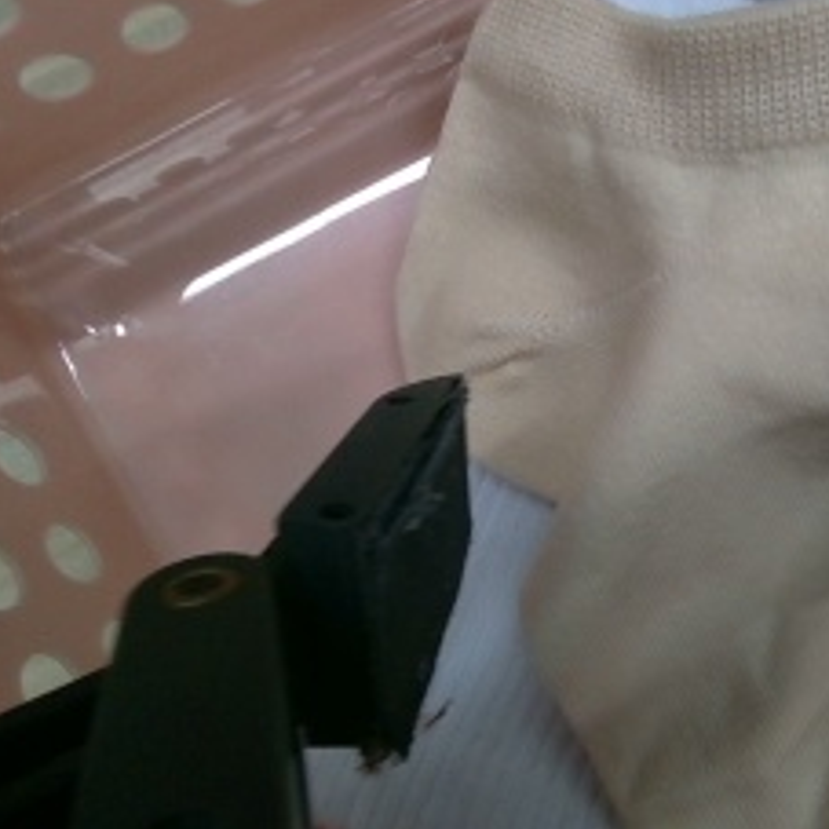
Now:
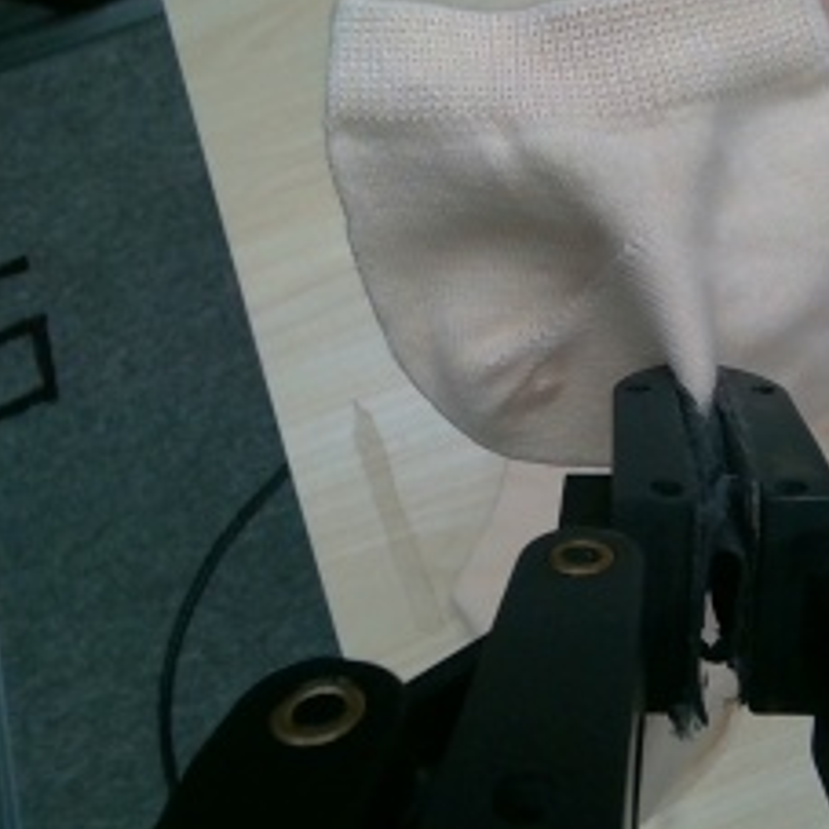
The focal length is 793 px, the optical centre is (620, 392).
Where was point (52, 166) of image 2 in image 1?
out of view
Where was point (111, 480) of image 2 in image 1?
out of view
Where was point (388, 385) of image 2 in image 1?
out of view
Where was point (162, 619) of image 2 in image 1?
out of view
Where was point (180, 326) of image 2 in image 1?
out of view
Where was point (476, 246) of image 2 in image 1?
moved
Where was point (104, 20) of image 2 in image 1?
out of view
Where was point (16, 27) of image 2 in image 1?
out of view
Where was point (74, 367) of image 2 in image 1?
out of view
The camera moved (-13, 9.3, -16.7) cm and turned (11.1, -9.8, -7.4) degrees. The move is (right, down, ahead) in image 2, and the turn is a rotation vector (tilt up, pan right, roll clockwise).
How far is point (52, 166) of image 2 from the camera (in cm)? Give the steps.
Same point in image 1: out of view, so can't triangulate
Estimated depth: about 106.7 cm
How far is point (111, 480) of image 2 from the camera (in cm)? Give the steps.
Same point in image 1: out of view, so can't triangulate
Estimated depth: about 94.7 cm
